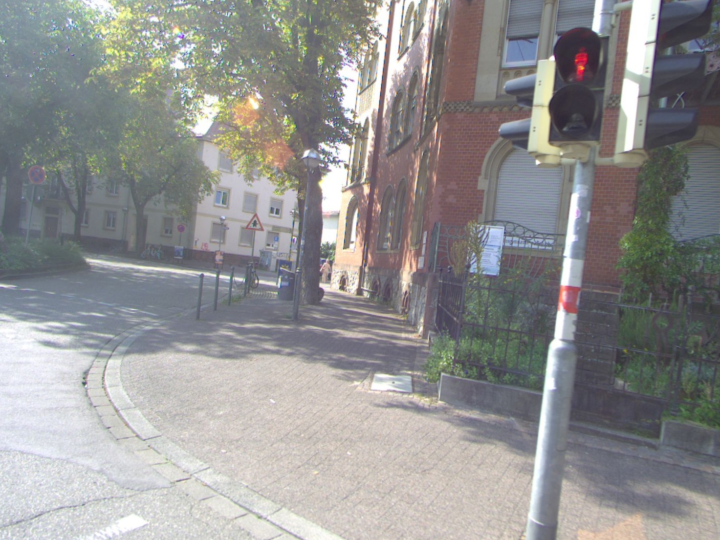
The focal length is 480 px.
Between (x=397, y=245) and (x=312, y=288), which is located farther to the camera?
(x=397, y=245)

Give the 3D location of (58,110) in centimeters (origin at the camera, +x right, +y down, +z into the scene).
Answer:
(-1097, -558, 1814)

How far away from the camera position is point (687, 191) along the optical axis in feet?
25.9

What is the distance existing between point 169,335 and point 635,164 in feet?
24.6

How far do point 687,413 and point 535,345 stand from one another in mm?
2686

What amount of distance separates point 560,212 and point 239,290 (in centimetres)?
1250

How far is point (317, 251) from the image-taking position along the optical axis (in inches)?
582

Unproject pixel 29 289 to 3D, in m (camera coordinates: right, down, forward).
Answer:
(-8.27, 0.48, 12.42)

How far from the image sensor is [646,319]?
6.37 metres

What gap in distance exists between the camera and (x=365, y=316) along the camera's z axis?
42.2 ft

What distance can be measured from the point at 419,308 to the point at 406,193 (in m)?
6.62

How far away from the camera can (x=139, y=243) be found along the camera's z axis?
39.6 m

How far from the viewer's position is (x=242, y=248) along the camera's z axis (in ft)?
146

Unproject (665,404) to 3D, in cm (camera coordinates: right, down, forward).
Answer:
(293, 124, 448)

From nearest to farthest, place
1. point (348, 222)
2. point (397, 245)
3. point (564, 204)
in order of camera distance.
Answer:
point (564, 204) → point (397, 245) → point (348, 222)

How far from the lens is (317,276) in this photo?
14.8m

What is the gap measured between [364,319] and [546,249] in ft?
16.6

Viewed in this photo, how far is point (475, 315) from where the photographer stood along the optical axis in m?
8.22

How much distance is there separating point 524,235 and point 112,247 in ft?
143

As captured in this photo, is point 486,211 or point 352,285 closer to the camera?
point 486,211

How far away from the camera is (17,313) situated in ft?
28.5

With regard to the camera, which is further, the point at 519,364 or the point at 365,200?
the point at 365,200

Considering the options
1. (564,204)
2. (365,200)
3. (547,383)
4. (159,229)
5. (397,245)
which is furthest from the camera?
(159,229)
